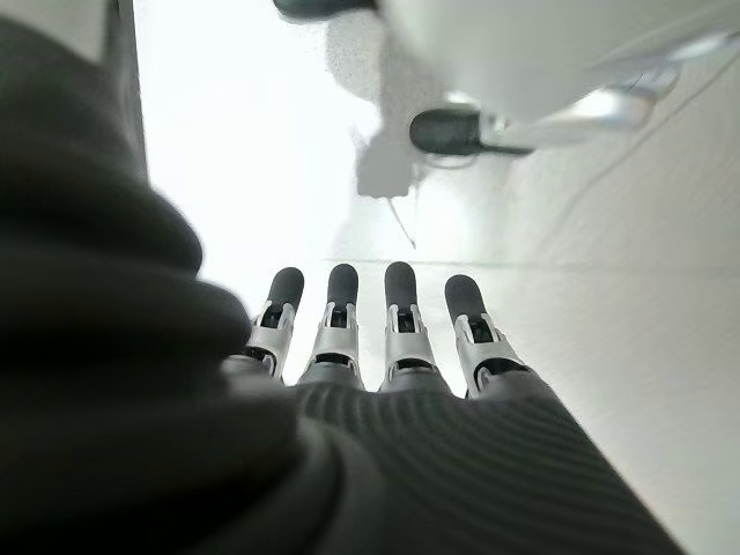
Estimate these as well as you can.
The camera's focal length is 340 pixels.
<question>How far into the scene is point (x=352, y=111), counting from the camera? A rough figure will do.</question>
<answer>0.53 m.</answer>
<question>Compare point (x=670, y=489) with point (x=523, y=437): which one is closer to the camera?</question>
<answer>Point (x=523, y=437).</answer>
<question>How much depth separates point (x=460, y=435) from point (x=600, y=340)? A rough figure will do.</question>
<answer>0.45 m.</answer>
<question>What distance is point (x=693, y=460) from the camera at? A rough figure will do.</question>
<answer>0.52 m.</answer>
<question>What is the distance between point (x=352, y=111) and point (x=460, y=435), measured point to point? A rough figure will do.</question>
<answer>0.55 m.</answer>
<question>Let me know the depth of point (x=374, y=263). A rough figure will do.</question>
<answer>0.56 m.</answer>
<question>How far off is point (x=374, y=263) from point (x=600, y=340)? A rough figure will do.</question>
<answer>0.36 m.</answer>
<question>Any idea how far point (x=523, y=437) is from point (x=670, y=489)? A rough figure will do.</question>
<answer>0.76 m.</answer>
